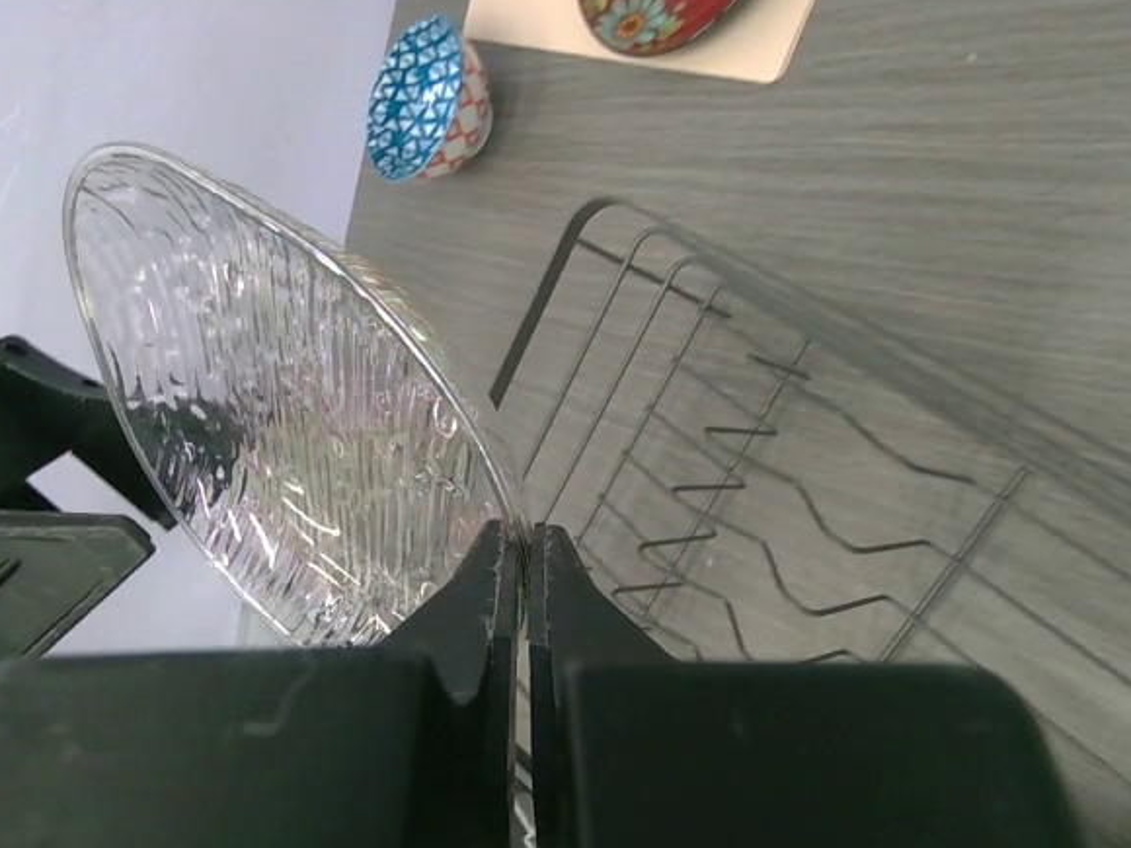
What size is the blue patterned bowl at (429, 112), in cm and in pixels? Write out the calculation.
True span ~ 11.8 cm
Opposite edges: (429, 18), (429, 178)
Apparent span = 178 - 18 = 160 px
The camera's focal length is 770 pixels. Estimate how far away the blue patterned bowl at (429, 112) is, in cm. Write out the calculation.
Distance = focal length * true span / apparent span = 770 * 11.8 / 160 = 56.8 cm
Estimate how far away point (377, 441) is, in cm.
18.4
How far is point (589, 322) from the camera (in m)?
0.485
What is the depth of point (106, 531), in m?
0.206
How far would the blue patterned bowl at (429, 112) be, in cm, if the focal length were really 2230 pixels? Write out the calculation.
Distance = focal length * true span / apparent span = 2230 * 11.8 / 160 = 164.5 cm
